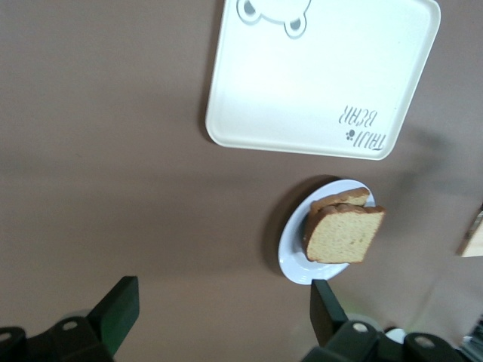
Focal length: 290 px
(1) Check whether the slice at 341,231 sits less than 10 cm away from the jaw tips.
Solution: No.
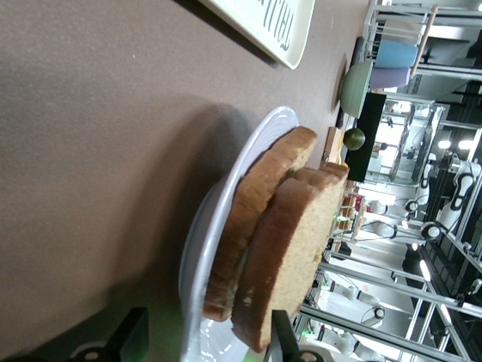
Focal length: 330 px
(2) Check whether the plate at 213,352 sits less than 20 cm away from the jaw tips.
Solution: Yes.
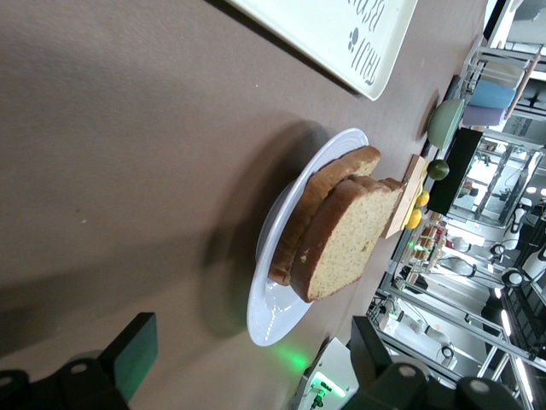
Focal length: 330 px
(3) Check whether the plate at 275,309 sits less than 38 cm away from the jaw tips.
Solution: Yes.
